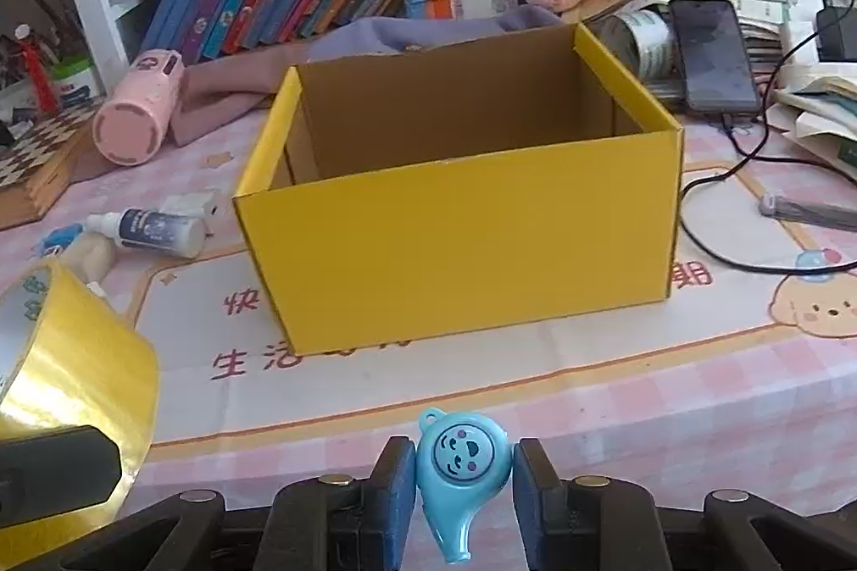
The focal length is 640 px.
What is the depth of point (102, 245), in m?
0.49
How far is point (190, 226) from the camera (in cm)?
48.0
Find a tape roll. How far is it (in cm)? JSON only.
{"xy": [51, 381], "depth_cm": 12.4}
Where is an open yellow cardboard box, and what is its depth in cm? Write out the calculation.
Position in the image: (462, 188)
Endpoints: (240, 223), (683, 151)
Size in the image = √((683 - 240)² + (223 - 151)²) = 449 px
Real size ≈ 24.3 cm
Distance = focal length × real size / size in the image = 640 × 24.3 / 449 = 34.6 cm
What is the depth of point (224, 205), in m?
0.56
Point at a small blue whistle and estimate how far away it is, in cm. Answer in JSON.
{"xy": [458, 475], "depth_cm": 12.6}
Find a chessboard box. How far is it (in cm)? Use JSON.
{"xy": [28, 170], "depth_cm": 60.9}
